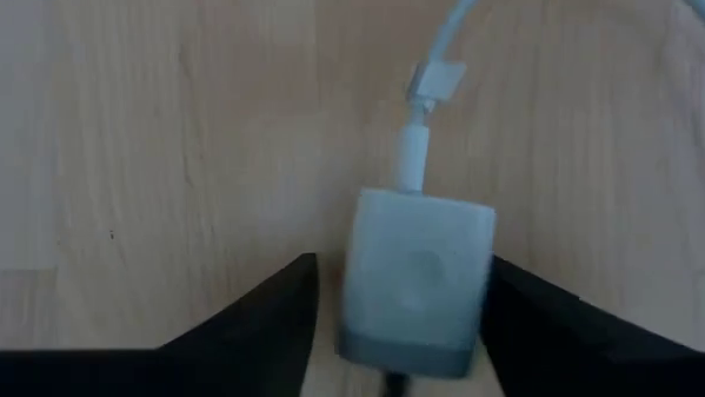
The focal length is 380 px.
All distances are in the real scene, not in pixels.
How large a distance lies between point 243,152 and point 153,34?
0.152ft

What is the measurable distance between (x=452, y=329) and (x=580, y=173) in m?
0.060

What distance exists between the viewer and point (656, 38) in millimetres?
107

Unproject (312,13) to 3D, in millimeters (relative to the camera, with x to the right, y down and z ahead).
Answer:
(-12, -55, 113)

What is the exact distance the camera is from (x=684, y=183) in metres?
0.105

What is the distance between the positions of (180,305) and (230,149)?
49 mm

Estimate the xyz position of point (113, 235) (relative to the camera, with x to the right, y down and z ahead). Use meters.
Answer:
(-0.073, 0.011, 0.116)

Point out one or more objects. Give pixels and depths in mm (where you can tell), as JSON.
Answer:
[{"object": "thin white USB cable", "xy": [414, 153]}, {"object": "small white charger block", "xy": [418, 283], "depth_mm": 87}]

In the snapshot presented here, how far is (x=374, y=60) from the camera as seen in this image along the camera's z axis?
112 millimetres

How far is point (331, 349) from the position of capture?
110 mm

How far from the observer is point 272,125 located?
0.372ft

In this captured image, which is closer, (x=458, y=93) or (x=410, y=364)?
(x=410, y=364)

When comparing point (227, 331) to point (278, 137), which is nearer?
point (227, 331)

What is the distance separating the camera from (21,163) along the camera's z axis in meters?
0.118

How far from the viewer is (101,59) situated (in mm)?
117

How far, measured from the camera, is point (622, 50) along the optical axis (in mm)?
107

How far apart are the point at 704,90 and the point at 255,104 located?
129 mm

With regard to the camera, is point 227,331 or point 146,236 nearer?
point 227,331
